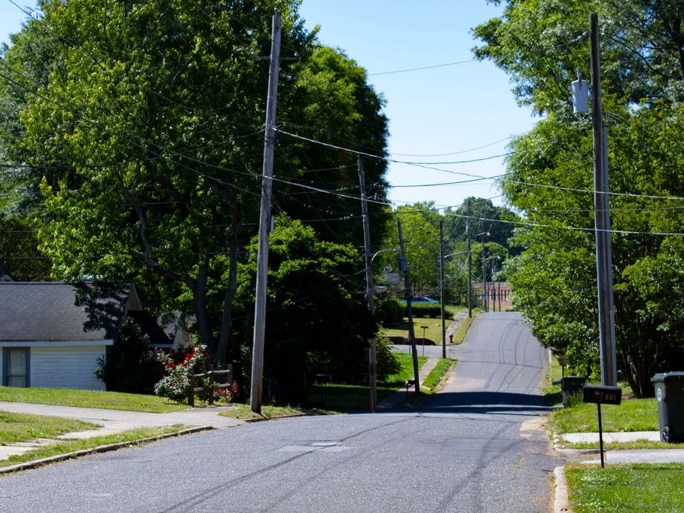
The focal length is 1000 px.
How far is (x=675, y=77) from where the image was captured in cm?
4020

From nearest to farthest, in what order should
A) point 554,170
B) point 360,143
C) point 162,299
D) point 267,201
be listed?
point 267,201 < point 554,170 < point 162,299 < point 360,143

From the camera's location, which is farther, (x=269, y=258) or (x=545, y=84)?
(x=545, y=84)

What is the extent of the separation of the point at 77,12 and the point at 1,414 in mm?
23548

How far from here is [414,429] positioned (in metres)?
21.2

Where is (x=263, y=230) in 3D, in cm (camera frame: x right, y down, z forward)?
(-229, -74, 2904)

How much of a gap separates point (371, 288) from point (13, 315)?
14196mm

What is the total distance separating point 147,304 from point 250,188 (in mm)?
10175

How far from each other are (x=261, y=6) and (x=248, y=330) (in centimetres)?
1273

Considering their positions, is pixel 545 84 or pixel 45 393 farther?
pixel 545 84

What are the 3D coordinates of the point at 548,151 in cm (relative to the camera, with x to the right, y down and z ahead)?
(910, -461, 4358)

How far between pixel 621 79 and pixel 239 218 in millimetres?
17279

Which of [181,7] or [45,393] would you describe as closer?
[45,393]

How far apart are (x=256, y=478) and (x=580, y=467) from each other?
4.79 metres

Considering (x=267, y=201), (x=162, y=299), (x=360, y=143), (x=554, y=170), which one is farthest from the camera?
(x=360, y=143)

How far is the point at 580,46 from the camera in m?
44.7

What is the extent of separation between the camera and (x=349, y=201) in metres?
58.6

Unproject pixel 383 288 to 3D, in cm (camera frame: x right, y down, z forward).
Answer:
(225, 170, 5357)

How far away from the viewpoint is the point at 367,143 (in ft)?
205

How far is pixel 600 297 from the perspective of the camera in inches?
922

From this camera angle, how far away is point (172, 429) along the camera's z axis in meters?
21.6

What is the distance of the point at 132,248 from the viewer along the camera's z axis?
3886cm

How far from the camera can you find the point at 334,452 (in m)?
16.5
